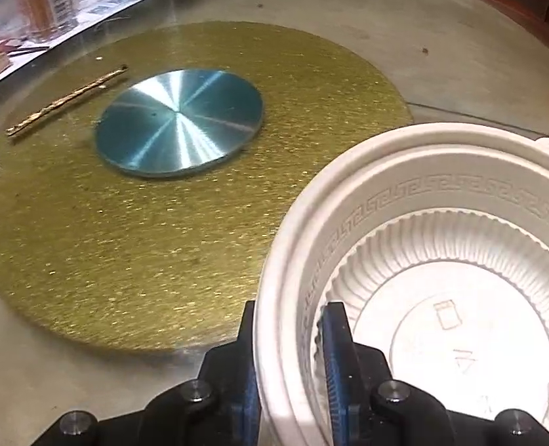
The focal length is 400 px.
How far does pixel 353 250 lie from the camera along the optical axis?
137mm

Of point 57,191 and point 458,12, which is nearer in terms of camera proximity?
point 57,191

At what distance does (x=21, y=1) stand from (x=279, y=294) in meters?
0.449

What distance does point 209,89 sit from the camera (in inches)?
11.22

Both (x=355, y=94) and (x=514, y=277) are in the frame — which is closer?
(x=514, y=277)

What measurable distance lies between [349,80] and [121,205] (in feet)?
0.645

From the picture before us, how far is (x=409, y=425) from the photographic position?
6.8cm

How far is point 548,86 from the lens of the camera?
35.4 centimetres

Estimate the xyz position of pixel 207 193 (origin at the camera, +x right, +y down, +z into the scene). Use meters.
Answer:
(-0.038, -0.017, 0.230)

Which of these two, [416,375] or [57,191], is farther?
[57,191]

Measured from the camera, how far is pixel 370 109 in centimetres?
27.8

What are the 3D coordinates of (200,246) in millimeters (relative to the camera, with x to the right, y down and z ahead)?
(-39, 13, 208)

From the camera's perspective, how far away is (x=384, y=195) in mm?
134

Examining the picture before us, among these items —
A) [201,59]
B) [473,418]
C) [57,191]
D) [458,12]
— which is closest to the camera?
[473,418]

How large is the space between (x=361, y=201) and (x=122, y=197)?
0.156m

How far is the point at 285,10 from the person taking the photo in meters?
0.432

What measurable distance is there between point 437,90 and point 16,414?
1.302ft

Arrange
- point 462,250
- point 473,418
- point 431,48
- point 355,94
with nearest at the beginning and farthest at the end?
1. point 473,418
2. point 462,250
3. point 355,94
4. point 431,48

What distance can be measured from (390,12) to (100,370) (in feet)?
1.590

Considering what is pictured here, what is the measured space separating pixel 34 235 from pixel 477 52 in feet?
1.498

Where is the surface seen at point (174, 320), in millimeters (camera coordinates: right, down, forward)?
(-47, 46, 183)

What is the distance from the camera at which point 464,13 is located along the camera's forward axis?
46.1 cm

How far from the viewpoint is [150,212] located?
0.222m
